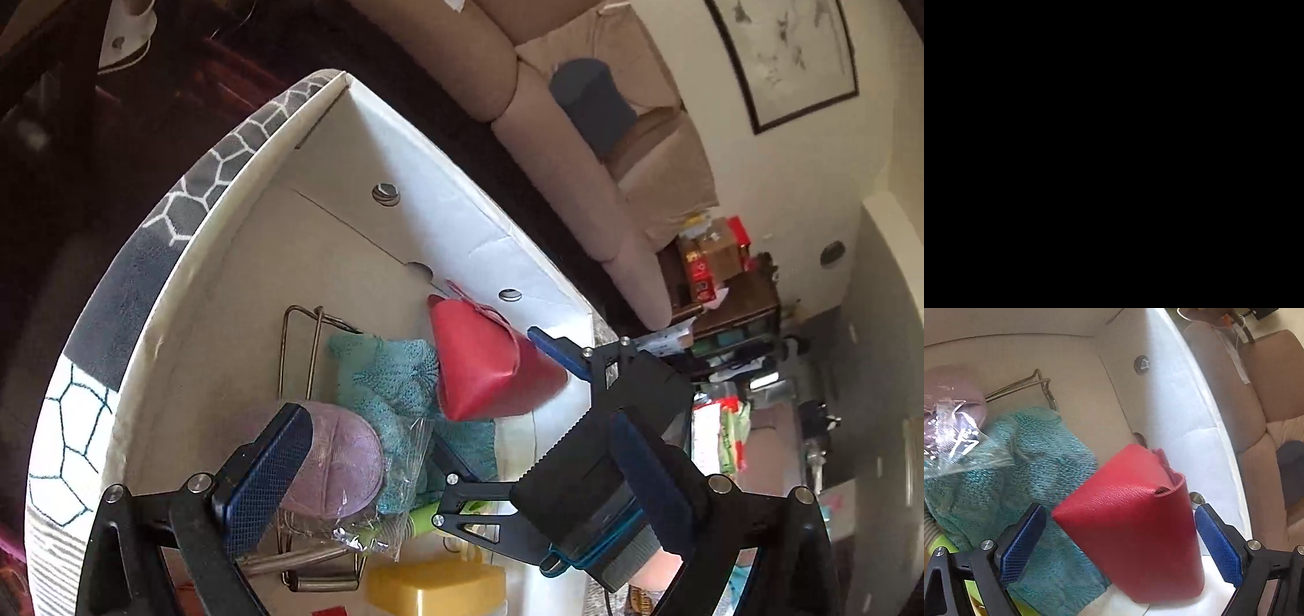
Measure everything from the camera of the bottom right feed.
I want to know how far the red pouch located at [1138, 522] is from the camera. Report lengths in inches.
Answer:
approximately 3.5 inches
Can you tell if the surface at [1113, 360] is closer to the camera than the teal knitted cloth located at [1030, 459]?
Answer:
nope
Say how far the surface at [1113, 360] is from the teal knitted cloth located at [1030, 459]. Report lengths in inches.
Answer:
approximately 6.1 inches
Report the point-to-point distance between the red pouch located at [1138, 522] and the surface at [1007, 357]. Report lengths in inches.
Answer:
approximately 7.1 inches
